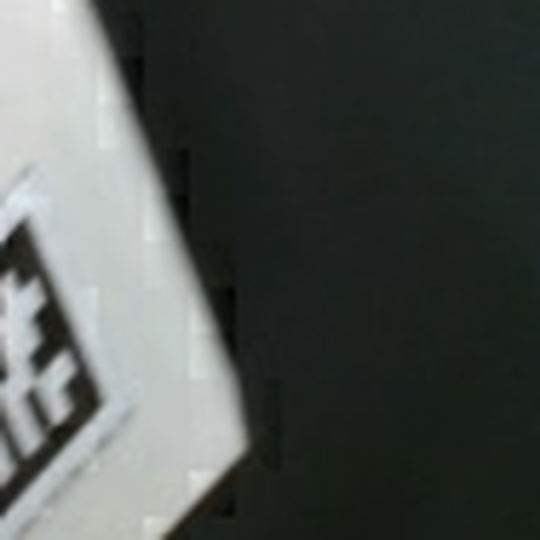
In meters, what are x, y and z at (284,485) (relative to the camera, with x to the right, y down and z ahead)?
(0.002, 0.020, 0.153)

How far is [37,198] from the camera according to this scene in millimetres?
122

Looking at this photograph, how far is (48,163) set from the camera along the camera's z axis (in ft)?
0.397

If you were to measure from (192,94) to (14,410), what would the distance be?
0.037 m

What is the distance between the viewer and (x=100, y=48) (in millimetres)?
125

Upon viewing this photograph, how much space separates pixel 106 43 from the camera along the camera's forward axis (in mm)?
132

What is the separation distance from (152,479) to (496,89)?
0.062m

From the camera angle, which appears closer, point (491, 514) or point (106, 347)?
point (106, 347)

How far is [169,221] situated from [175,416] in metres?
0.018

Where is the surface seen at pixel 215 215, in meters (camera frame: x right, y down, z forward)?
(-0.008, -0.005, 0.141)

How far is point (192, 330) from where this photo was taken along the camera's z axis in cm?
13.0

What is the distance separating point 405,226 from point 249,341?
0.086 ft

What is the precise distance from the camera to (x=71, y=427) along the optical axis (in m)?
0.130

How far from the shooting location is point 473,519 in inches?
6.32

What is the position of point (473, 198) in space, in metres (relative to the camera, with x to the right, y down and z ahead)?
(0.031, -0.006, 0.147)

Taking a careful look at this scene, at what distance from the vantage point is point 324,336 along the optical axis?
0.148 meters

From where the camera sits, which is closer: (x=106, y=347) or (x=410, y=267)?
(x=106, y=347)

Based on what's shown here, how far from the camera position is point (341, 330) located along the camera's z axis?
0.149m

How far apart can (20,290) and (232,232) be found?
1.35 inches

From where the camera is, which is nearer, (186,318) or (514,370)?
(186,318)

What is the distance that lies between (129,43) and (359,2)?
0.111 feet
